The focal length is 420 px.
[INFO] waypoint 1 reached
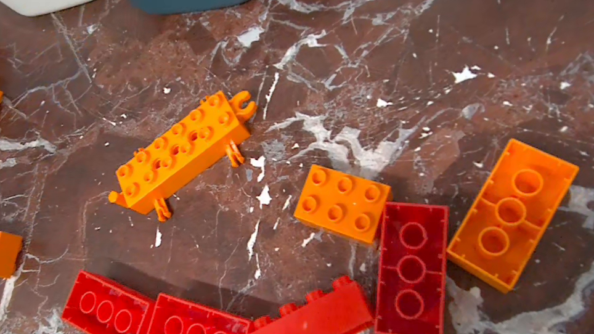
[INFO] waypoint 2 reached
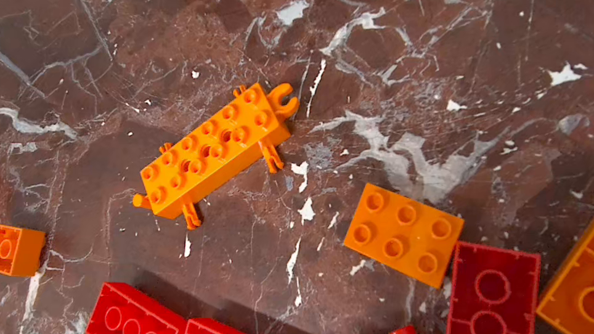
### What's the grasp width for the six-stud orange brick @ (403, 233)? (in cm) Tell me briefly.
Around 3.1 centimeters, I'd say.

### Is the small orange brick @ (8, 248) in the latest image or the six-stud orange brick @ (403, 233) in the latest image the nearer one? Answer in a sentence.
The six-stud orange brick sits closer.

